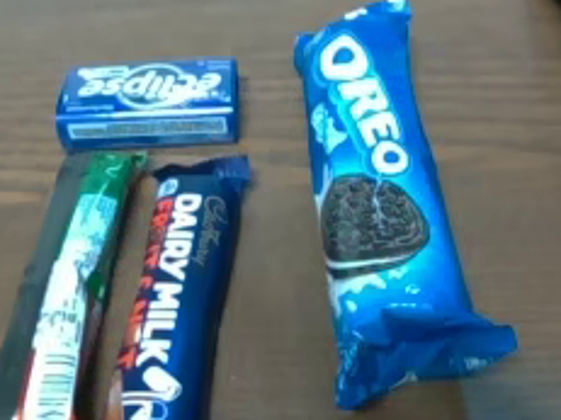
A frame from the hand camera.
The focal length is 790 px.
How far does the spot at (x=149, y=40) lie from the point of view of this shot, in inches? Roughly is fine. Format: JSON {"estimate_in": 16}
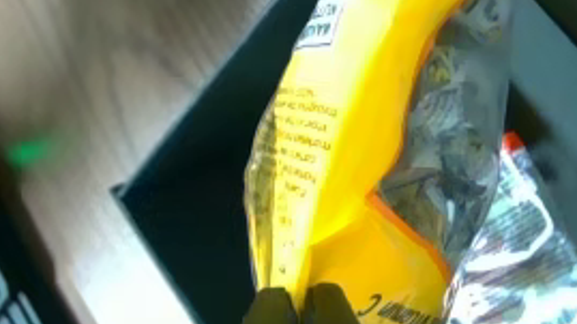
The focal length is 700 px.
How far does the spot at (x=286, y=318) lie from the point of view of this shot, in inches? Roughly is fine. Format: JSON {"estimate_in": 3}
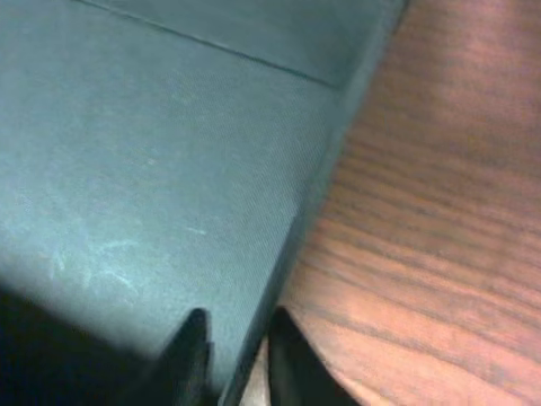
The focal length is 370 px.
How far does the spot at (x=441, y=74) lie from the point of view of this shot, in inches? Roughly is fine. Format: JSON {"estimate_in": 6}
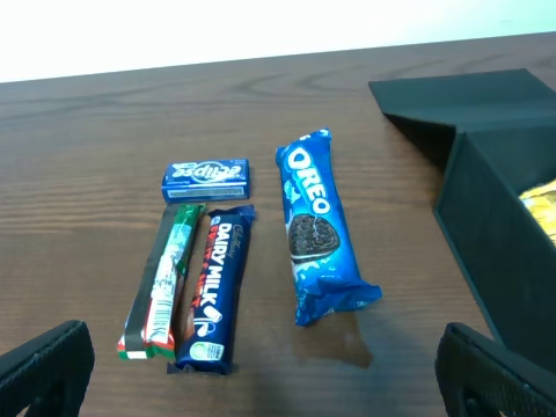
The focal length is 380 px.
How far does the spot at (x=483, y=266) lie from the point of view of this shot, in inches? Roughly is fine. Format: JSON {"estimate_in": 10}
